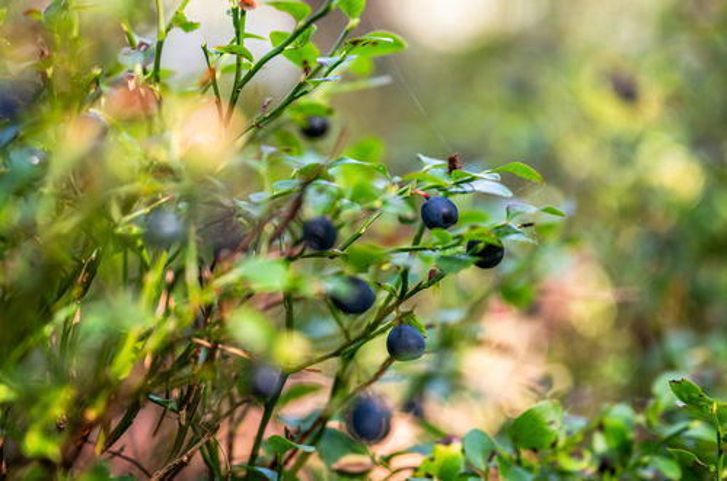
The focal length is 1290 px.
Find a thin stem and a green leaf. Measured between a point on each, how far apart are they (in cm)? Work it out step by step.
Thin stem: at (277, 391), depth ≈ 23.2 cm
Green leaf: at (376, 44), depth ≈ 22.8 cm
Offset in the image plane ≈ 6.4 cm
Depth offset = 23.2 − 22.8 = 0.4 cm
Distance = √(offset in the image plane² + depth offset²) = √(6.4² + 0.4²) = 6.4 cm
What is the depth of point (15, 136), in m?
0.218
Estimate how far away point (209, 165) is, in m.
0.219
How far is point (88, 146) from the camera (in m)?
0.210
